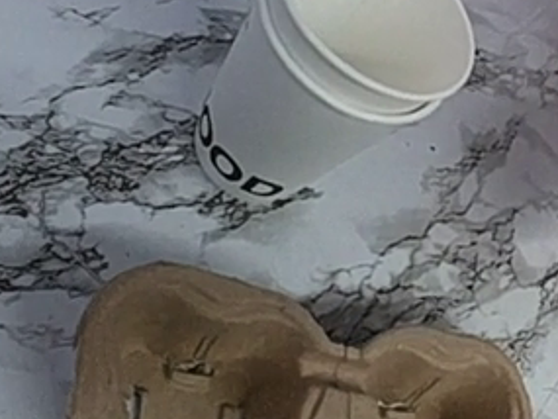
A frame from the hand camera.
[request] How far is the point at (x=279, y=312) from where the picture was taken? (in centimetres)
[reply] about 26.4 cm
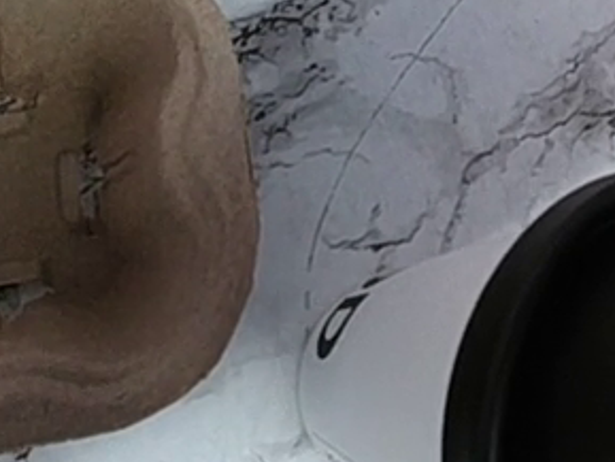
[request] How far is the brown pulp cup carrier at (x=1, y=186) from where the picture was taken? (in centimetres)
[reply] about 16.8 cm
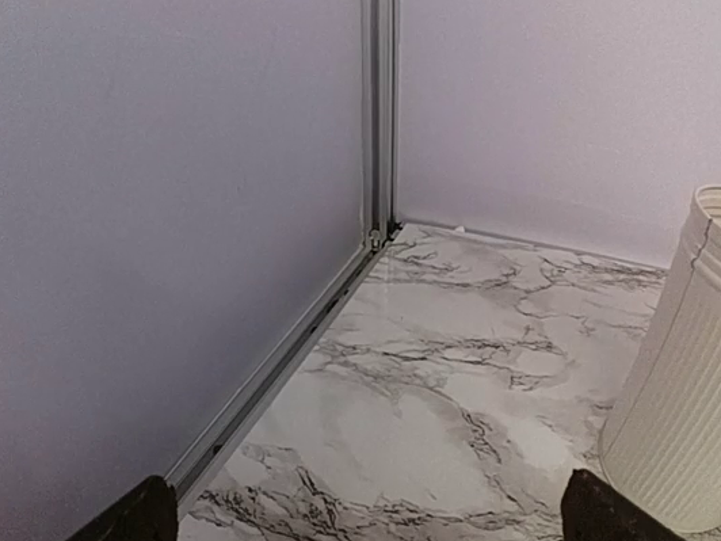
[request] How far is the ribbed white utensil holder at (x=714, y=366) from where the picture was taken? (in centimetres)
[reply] about 14.6 cm
